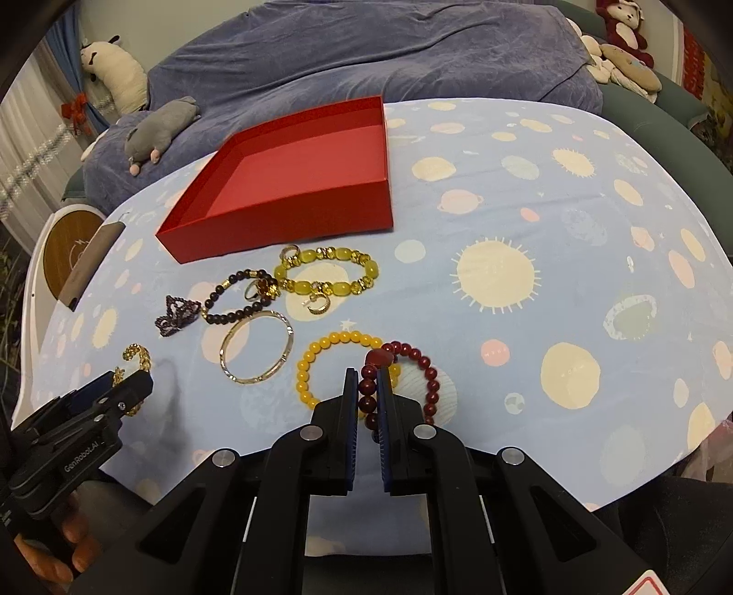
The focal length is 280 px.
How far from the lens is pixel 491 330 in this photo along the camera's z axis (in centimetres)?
17.4

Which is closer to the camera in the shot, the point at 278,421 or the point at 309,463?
the point at 309,463

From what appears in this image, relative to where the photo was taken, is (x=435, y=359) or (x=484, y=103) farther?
(x=484, y=103)

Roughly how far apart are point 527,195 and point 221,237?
0.299 metres

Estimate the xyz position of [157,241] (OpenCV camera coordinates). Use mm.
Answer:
(-309, -97, 324)

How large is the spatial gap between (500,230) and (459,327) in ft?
0.331

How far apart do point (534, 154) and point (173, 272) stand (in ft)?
1.496

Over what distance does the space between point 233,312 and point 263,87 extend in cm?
128.1

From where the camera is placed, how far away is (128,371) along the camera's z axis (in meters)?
0.214

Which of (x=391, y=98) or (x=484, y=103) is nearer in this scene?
(x=484, y=103)

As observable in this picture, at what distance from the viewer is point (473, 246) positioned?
0.696 ft

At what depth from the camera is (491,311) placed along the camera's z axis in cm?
18.1

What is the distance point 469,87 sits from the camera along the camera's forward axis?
0.669 m

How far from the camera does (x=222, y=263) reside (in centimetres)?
25.5

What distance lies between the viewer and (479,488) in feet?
0.198

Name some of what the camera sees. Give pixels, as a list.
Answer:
- dark red bead bracelet (431, 389)
- orange bead bracelet (303, 371)

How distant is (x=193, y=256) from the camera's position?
261 millimetres

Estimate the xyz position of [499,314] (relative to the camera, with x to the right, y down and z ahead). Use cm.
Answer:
(8.9, 0.4, 17.9)
